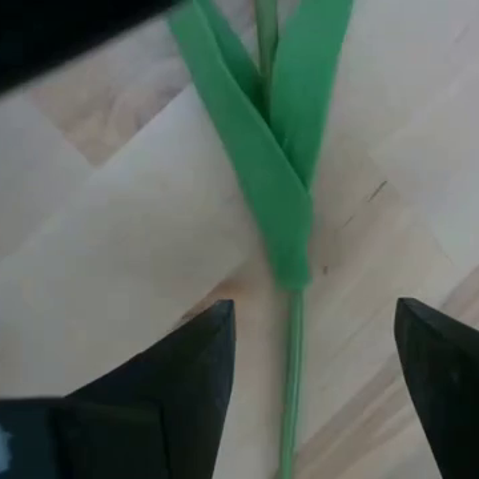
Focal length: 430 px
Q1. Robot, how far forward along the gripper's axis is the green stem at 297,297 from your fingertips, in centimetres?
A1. 1.4 centimetres forward.

